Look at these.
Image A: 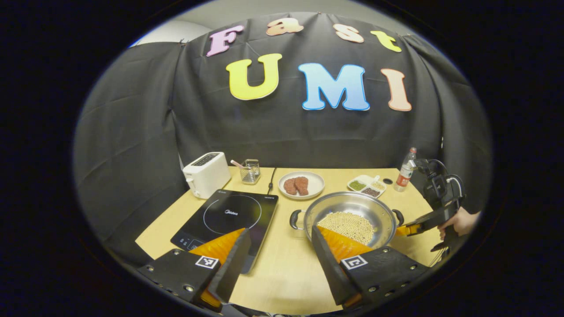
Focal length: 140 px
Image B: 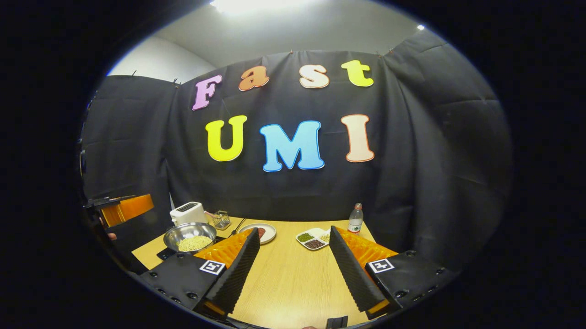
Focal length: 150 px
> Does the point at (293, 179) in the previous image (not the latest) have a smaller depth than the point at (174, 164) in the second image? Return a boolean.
true
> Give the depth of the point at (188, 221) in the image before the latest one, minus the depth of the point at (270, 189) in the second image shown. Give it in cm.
-48.0 centimeters
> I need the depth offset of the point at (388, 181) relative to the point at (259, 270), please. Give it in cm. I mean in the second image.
about 32.0 centimeters
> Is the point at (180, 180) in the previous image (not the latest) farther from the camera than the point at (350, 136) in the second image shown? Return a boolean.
true
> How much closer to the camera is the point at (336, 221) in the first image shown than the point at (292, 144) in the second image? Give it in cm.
40.0 centimeters
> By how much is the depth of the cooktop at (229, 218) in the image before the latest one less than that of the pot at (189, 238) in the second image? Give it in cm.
8.6 centimeters
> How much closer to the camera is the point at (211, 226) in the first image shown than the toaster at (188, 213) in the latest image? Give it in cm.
26.7 centimeters
